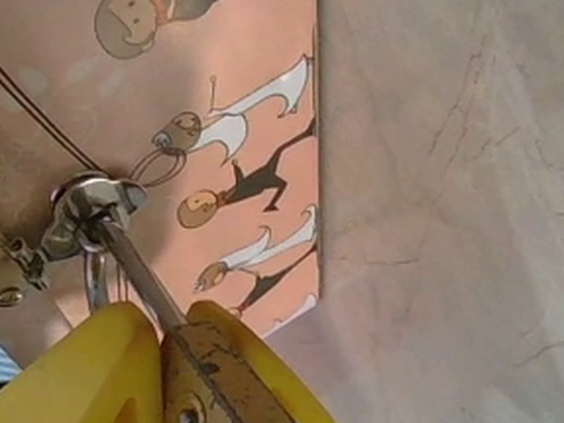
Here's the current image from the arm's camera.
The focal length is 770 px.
depth from camera for the brass padlock seen at (x=207, y=410)
Answer:
9.8 cm.
If you measured from the camera, would the surface at (x=24, y=189) or the surface at (x=18, y=351) be closer?
Answer:
The surface at (x=24, y=189).
what depth is the surface at (x=333, y=119) at
Answer:
17.3 cm.
How far does the brass padlock seen at (x=207, y=410) sit from the surface at (x=118, y=109)?
Answer:
6.0 cm.
Is the distance from the camera to the surface at (x=352, y=221) smaller than the distance from the camera to the surface at (x=490, y=168)? (yes/no)
Answer:
No.
So how far away from us is the surface at (x=118, y=109) in this picture?
Answer:
13.6 cm.
Taking depth into account, what's the distance between the surface at (x=329, y=26) and the surface at (x=24, y=189)?
Answer:
6.5 cm.
